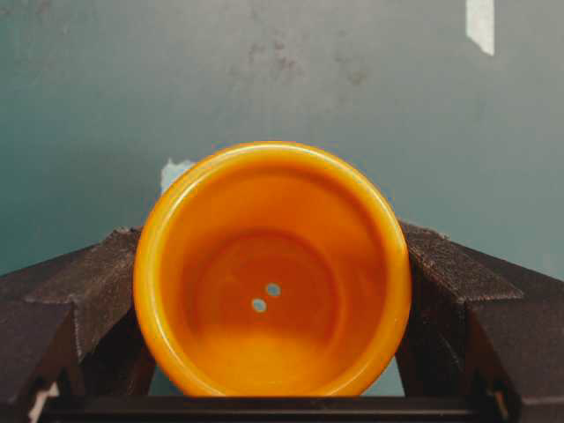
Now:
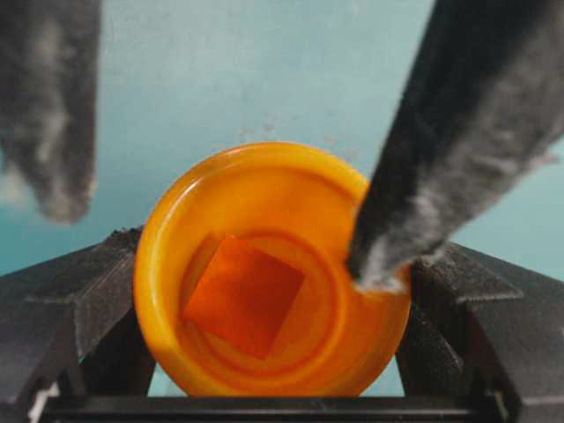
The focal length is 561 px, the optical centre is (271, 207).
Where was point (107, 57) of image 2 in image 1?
out of view
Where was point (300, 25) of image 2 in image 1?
out of view
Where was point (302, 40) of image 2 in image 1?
out of view
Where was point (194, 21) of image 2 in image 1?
out of view
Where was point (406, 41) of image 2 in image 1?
out of view
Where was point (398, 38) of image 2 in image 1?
out of view
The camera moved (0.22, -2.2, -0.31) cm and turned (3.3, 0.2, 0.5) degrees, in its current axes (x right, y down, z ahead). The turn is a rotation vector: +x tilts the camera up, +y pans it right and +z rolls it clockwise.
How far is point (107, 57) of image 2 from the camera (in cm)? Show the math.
Same point in image 1: out of view, so can't triangulate
Estimated depth ≈ 23.7 cm
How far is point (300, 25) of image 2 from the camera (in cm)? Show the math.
Same point in image 1: out of view, so can't triangulate
Estimated depth ≈ 24.7 cm
